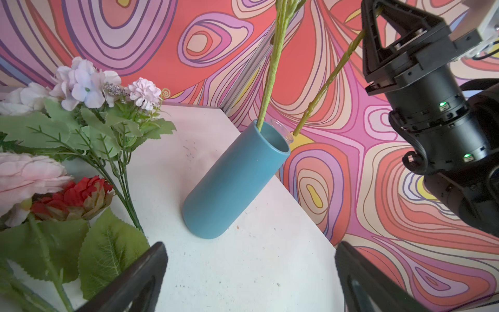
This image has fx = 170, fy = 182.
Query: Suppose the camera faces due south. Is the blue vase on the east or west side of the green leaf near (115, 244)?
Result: West
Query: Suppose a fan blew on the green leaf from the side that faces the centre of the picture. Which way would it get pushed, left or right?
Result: Left
